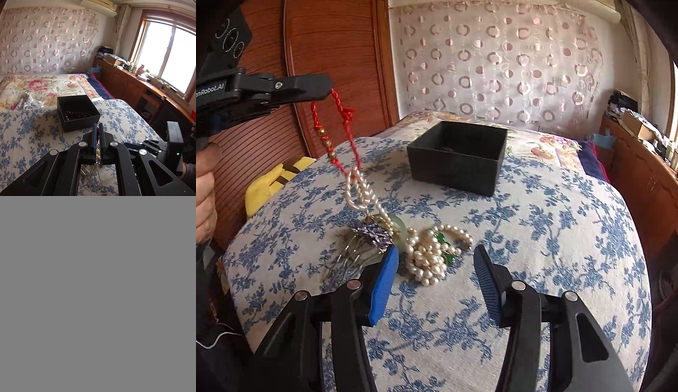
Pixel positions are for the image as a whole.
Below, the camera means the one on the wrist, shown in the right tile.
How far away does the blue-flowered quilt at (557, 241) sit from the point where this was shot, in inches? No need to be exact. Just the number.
7
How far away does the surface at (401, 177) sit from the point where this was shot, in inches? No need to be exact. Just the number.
12
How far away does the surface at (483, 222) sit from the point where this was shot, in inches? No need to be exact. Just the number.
8
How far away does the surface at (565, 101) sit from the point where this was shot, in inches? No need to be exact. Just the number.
53
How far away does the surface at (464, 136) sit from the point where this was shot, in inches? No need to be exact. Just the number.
13
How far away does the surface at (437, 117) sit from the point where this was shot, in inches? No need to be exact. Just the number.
52
